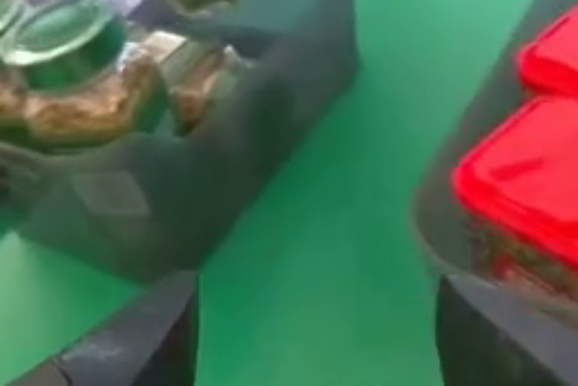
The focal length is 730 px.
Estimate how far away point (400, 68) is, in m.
0.379
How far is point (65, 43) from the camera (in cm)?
26.1
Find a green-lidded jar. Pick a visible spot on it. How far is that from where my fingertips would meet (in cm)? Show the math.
Where the fingertips would meet: pixel (321, 311), depth ≈ 11.0 cm
Green-lidded jar: pixel (97, 97), depth ≈ 26.9 cm
Ahead = object depth - fingertip depth = 26.9 - 11.0 = 15.9 cm
Right of the fingertips ≈ -6.8 cm
Down from the fingertips ≈ -5.2 cm
Distance = √(ahead² + right² + down²) = √(15.9² + (-6.8)² + (-5.2)²) = 18.1 cm
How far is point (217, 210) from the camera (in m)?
0.317
